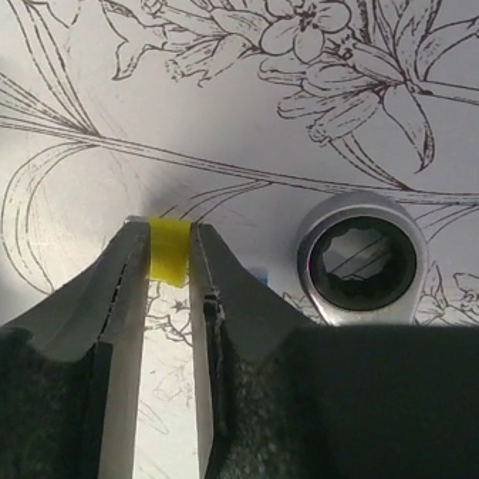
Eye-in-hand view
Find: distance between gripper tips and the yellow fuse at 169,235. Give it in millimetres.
6
